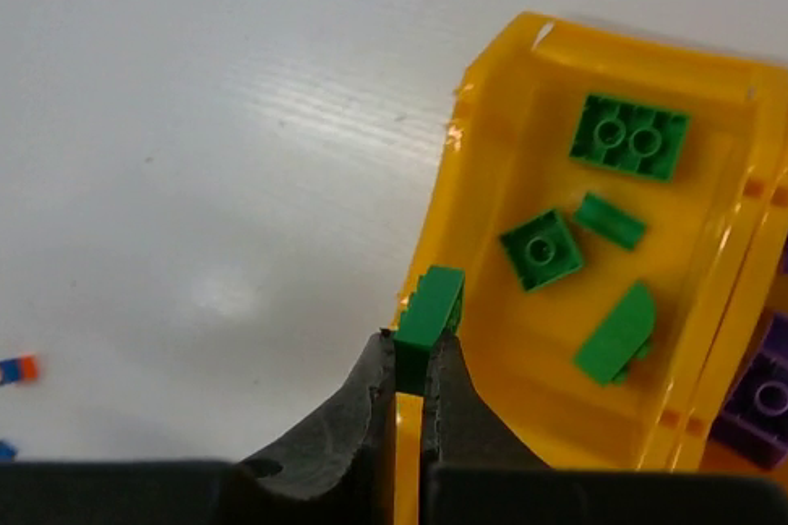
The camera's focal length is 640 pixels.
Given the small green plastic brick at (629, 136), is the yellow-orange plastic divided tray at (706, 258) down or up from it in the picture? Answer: down
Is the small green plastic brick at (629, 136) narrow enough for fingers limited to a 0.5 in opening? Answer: no
